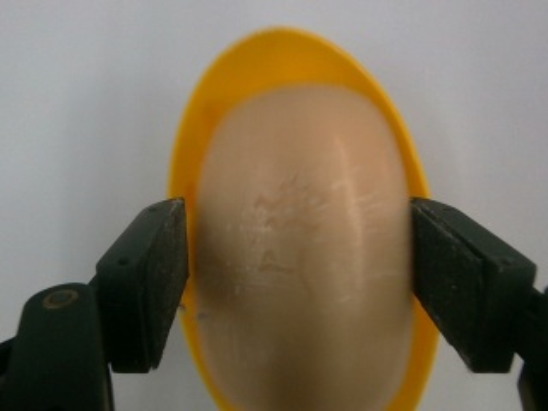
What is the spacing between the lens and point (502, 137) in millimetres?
163

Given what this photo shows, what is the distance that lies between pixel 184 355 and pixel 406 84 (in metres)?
0.154

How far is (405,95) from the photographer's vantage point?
0.552ft

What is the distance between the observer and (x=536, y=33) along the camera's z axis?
6.68 inches

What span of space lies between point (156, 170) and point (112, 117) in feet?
0.113

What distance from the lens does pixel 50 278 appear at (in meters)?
0.163

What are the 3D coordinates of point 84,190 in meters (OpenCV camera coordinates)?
(-0.087, -0.007, 0.168)

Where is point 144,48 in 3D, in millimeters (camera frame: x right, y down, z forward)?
(-62, -75, 176)

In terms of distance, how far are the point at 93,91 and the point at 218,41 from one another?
0.210ft

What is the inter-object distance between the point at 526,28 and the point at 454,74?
0.131ft

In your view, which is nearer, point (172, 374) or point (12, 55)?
point (172, 374)

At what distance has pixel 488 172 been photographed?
16.1 cm

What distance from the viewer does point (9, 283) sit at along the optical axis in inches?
6.43

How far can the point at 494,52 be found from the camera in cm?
16.9

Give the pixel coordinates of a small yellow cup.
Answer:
(281, 52)

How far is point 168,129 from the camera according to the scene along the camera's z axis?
6.69 inches
